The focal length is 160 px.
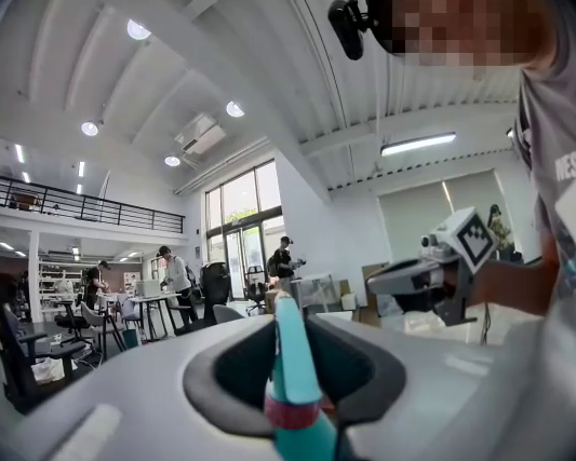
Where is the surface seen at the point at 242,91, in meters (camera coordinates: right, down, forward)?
(-0.362, -1.131, 1.068)

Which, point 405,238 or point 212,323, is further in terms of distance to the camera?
point 405,238

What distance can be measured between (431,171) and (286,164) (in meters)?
3.87

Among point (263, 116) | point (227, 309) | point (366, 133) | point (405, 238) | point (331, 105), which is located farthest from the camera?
point (405, 238)

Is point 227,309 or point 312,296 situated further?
point 312,296

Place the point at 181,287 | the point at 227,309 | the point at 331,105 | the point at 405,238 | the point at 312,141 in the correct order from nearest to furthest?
the point at 227,309 → the point at 331,105 → the point at 312,141 → the point at 181,287 → the point at 405,238

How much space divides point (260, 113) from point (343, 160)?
6.145 feet

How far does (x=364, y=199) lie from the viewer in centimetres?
372.7

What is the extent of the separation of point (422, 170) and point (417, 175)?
189 millimetres

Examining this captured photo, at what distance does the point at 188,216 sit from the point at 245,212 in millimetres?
2880

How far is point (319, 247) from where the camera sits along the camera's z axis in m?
4.05

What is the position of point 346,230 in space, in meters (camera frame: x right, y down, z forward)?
(1.411, -0.004, 3.827)

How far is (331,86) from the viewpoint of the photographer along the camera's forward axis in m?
1.32

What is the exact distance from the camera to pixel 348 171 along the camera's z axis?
3.14 metres

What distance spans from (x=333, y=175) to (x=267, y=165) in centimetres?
279.4

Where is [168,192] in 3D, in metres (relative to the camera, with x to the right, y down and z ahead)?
(-5.042, -1.625, 5.899)

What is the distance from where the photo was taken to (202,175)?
5.50m

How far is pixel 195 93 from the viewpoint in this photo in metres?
3.43

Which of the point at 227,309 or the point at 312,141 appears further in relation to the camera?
the point at 312,141

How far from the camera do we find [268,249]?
193.88 inches

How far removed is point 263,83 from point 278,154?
12.373 ft

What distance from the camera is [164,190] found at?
5.76 m

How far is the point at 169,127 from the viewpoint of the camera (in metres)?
4.29
